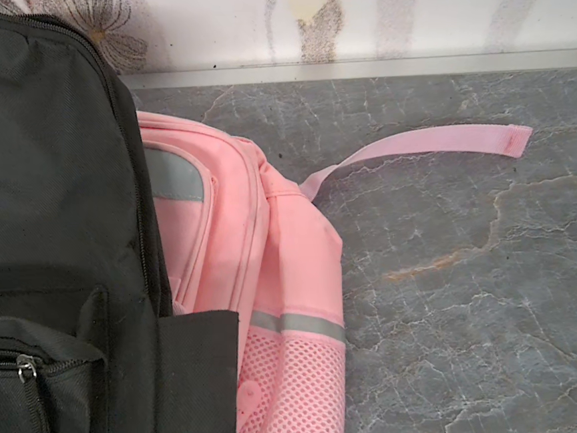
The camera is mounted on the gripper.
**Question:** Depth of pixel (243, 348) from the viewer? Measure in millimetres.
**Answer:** 273 mm from the camera.

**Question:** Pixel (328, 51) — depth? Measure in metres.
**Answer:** About 0.445 m from the camera.

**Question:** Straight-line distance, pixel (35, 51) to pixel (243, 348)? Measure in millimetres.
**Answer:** Best guess: 212 mm.

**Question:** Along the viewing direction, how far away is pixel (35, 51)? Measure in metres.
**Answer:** About 0.253 m from the camera.

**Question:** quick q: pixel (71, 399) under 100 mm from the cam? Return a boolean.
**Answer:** False

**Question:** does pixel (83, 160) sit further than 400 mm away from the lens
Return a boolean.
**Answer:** False

